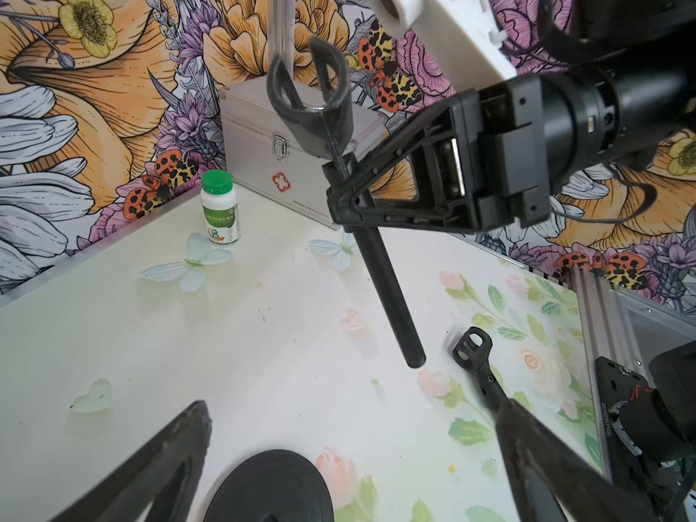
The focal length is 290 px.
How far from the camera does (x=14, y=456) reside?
279mm

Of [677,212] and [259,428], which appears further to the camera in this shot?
[677,212]

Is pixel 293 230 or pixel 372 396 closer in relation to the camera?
pixel 372 396

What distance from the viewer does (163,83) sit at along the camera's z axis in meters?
0.45

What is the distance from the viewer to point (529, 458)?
0.260 feet

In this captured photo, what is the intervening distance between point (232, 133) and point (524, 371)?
0.59 m

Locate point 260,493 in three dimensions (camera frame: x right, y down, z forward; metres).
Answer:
(-0.078, 0.195, 0.272)

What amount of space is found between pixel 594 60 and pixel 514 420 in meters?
0.19

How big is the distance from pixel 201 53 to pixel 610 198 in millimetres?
743

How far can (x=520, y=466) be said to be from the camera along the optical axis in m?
0.08

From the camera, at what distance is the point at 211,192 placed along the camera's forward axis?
0.42 meters

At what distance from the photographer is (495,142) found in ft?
0.44

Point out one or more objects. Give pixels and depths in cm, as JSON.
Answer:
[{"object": "green cap", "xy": [217, 182], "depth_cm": 41.5}]

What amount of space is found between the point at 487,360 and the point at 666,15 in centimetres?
35.4

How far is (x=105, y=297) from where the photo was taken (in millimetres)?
394

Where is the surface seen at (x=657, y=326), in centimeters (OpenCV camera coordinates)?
(56.2, 11.0, 51.5)

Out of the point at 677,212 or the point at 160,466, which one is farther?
the point at 677,212

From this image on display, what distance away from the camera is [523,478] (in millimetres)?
83
